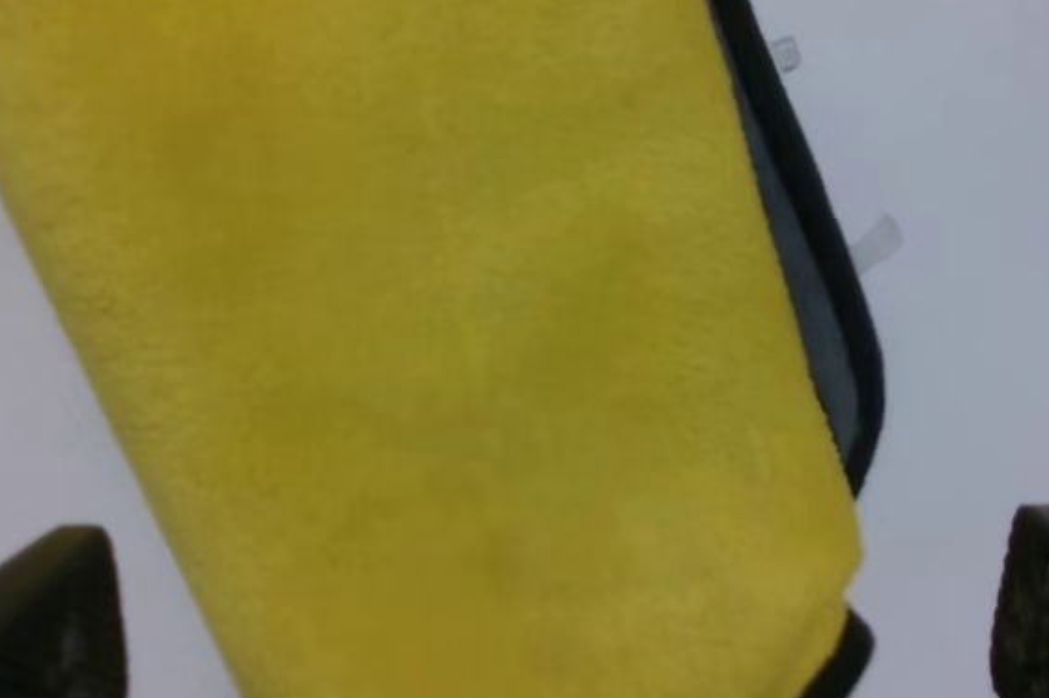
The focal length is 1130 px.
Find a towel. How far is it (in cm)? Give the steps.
Position in the image: (364, 148)
Edges: (91, 378), (753, 186)
Size in pixels = √((753 − 91)² + (378 − 186)²) = 689 px
Physical size ≈ 12.3 cm
Distance from the camera = focal length × physical size ÷ size in pixels = 1130 × 12.3 ÷ 689 = 20.2 cm
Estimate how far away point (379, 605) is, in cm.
19.9
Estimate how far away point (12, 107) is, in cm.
18.3
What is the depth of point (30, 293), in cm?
21.5
